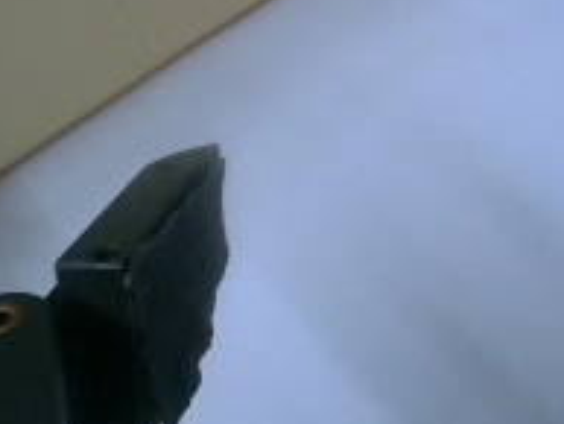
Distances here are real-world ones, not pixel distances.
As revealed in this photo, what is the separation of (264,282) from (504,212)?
4.00 inches

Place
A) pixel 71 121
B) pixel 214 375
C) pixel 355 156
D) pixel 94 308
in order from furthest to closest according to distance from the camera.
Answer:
pixel 71 121 → pixel 355 156 → pixel 214 375 → pixel 94 308

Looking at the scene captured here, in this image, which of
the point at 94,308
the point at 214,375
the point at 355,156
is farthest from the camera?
the point at 355,156

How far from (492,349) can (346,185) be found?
92 millimetres

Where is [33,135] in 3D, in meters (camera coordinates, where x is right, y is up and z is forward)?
(-0.119, 0.037, 0.318)

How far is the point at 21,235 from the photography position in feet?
1.000

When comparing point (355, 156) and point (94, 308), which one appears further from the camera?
point (355, 156)

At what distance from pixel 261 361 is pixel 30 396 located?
7.45 inches

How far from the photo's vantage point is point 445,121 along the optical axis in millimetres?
280

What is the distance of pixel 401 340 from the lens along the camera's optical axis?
0.236 m

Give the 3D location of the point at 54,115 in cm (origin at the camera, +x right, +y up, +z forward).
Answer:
(-10.9, 4.7, 31.7)

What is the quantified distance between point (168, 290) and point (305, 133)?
0.726 feet

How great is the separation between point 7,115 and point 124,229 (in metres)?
0.250

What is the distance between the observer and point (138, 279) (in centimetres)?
7.4

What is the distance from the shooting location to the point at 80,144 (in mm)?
326

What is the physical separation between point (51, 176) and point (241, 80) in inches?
4.05

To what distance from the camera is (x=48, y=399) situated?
0.201 ft

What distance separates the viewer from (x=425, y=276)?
24.6 cm

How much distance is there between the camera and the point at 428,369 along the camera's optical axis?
228mm

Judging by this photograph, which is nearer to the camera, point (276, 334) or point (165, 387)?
point (165, 387)

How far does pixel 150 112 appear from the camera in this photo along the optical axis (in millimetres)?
326

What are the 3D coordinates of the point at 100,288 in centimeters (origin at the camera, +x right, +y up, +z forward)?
(-2.0, -0.8, 7.3)

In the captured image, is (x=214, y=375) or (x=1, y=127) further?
(x=1, y=127)
